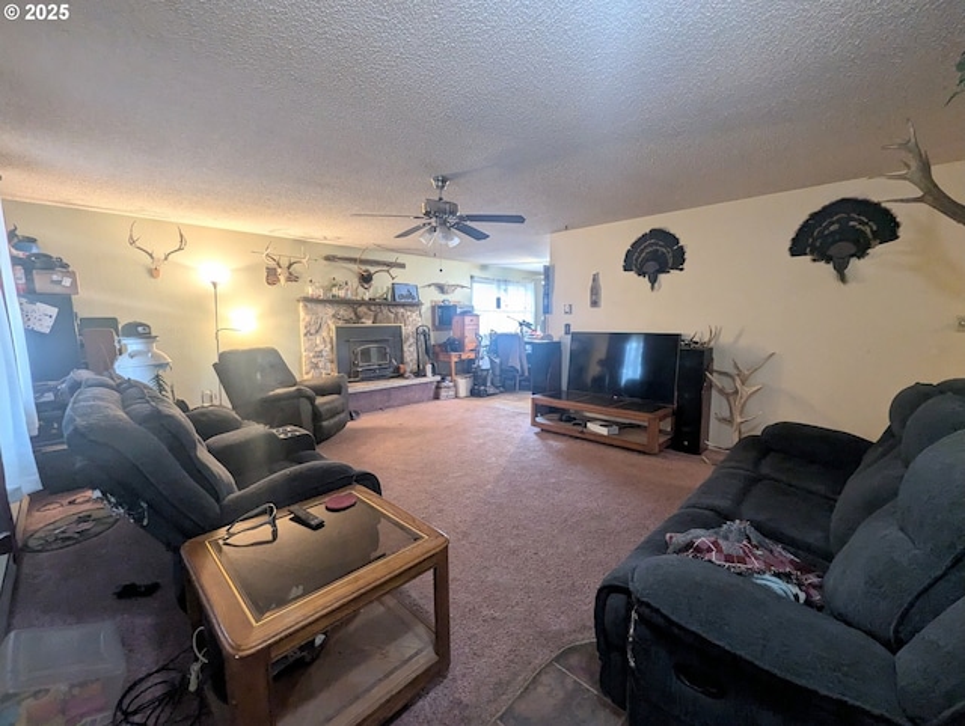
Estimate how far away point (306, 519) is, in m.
1.585
